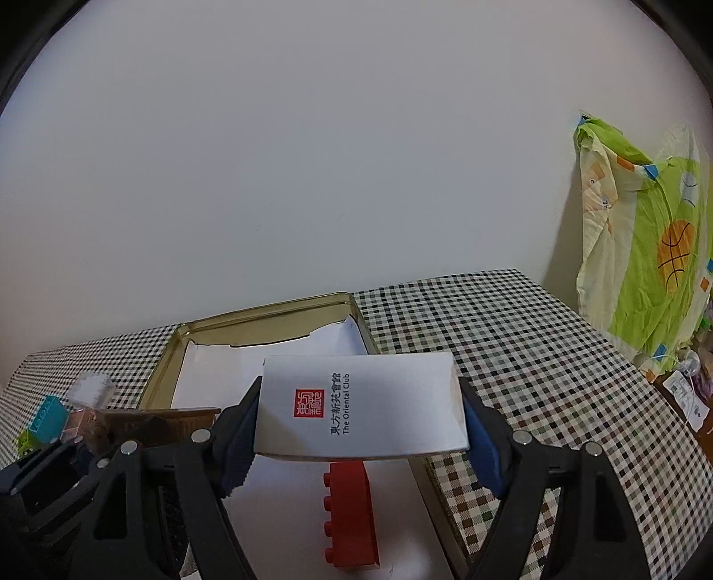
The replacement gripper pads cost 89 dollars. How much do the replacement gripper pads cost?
The replacement gripper pads cost 89 dollars.

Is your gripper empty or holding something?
Holding something.

Identify the one closer to the camera: the red plastic building brick seen at (350,513) or point (358,143).
The red plastic building brick seen at (350,513)

Depth of point (444,90) from the viewer?
26.0 cm

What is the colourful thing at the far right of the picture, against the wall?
It is a crinkled green and white plastic item, perhaps a bag or an inflatable, with a basketball printed on it.

Estimate how far from the lens point (198,227) is.
30.5 cm

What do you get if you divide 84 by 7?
84 divided by 7 is 12.

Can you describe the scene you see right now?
My gripper is holding a small white box above a tray with a gold-coloured rim that is lined with white paper. A red toy brick sits in the tray, and the table under it has a black and white checked cloth. There is a plain pale wall behind, with a bright green and white patterned plastic item on the right.

